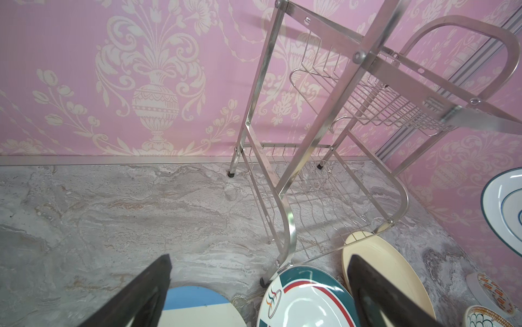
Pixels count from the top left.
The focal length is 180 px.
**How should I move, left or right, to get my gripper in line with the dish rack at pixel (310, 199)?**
Right.

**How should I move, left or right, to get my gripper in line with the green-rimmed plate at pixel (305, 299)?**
Right.

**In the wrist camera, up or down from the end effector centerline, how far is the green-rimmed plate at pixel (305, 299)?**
Down by 255 mm.

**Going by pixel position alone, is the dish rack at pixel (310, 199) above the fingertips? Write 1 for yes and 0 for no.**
1.

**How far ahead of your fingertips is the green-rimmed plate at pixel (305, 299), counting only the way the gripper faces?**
121 mm.

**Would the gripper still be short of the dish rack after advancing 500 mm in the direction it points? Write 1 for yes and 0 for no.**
0

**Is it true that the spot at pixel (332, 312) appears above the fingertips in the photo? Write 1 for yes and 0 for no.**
0.

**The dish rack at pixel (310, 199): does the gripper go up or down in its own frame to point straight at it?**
Down.

